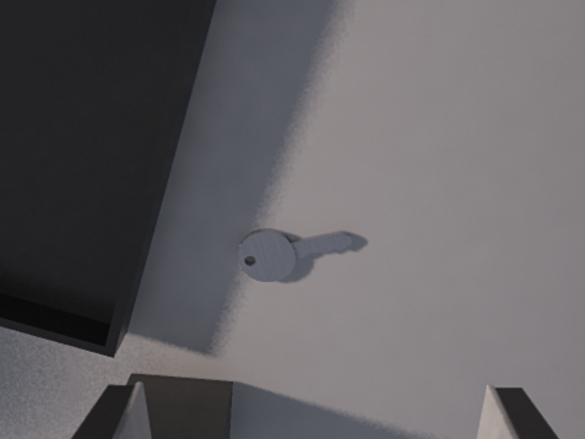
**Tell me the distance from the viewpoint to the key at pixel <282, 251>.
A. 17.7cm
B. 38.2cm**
A

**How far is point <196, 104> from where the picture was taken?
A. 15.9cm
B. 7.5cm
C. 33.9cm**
A

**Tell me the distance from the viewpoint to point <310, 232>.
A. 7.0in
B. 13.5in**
A

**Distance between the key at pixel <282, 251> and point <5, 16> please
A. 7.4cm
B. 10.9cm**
B

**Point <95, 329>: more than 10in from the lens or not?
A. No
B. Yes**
A

